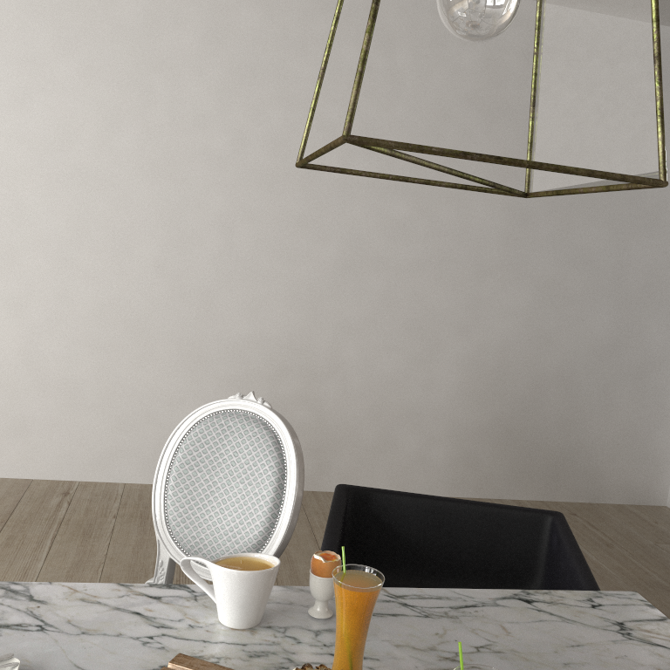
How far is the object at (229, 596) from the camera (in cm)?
120.8
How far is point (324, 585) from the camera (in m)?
1.224
